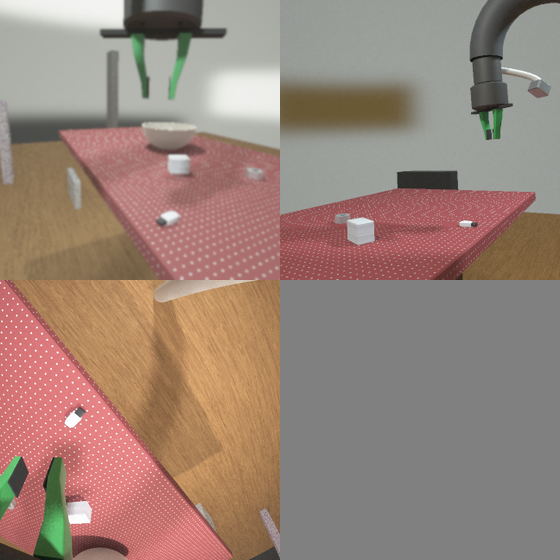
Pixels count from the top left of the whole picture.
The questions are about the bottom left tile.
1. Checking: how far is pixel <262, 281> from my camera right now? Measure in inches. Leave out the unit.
35.9
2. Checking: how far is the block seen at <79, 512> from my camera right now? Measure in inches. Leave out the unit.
14.5
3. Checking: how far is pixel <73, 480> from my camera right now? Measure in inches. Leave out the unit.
14.3
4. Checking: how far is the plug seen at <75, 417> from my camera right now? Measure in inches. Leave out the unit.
11.4
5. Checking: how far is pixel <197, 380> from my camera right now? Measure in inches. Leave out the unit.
47.8
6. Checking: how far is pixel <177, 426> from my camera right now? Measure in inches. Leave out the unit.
53.7
